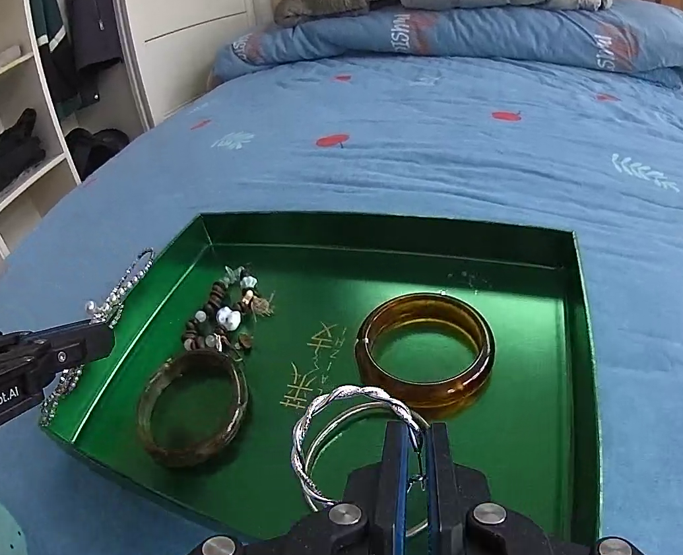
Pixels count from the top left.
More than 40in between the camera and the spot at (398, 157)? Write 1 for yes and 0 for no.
0
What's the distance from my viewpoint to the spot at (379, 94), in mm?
It's about 676mm away.
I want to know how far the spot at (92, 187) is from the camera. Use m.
Roughly 0.641m from the viewpoint.
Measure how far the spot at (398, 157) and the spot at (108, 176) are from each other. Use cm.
About 54.9cm.
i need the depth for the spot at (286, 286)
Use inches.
I'd say 11.4in.
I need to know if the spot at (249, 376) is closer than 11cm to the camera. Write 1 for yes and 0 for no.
0
